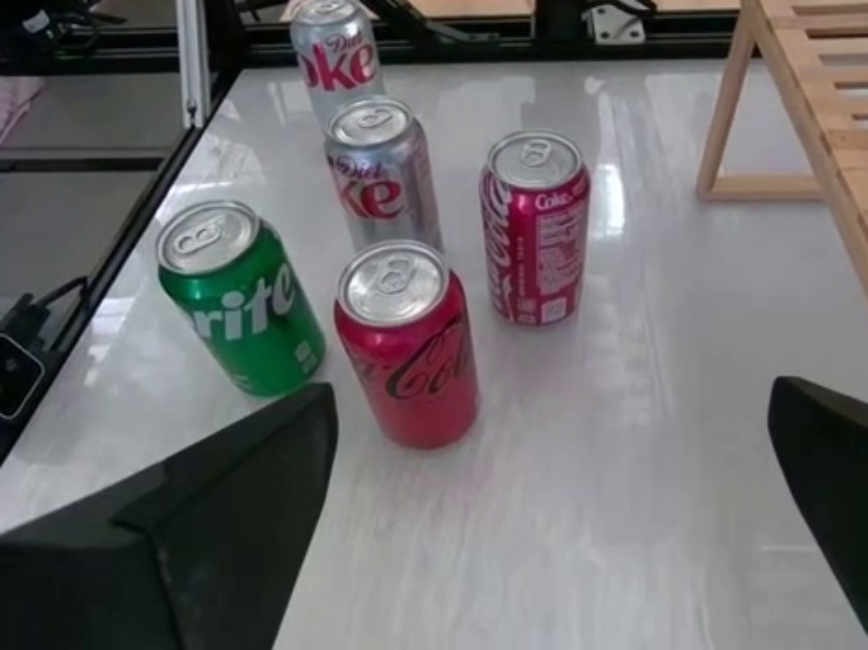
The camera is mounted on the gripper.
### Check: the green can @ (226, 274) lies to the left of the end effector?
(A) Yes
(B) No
(A)

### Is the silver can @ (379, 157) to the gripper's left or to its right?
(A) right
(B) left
(B)

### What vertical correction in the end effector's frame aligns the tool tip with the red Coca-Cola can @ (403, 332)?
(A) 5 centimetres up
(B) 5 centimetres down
(B)

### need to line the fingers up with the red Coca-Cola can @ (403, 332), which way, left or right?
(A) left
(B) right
(A)

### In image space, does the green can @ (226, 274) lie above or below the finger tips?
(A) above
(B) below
(A)

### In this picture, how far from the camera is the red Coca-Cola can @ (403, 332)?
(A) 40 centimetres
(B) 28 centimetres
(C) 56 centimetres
(B)

